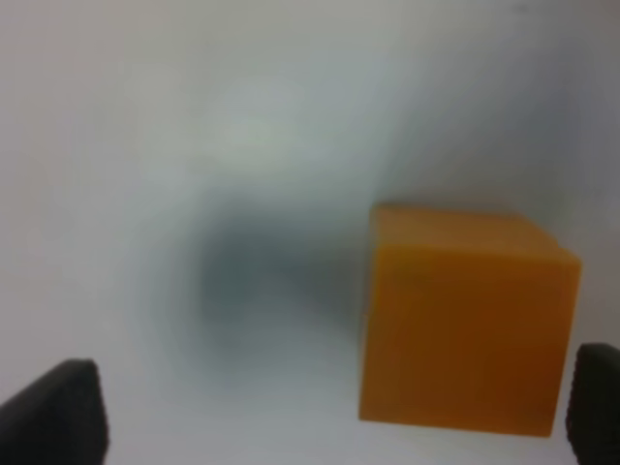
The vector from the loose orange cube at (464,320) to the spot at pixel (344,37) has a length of 0.077 m.
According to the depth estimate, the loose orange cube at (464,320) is 0.119 m from the camera.
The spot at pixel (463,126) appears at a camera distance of 0.153 m.
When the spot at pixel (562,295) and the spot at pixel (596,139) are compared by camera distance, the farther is the spot at pixel (596,139).
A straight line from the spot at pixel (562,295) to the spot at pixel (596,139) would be 0.054 m long.
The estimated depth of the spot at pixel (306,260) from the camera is 0.161 m.
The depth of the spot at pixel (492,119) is 0.152 m.
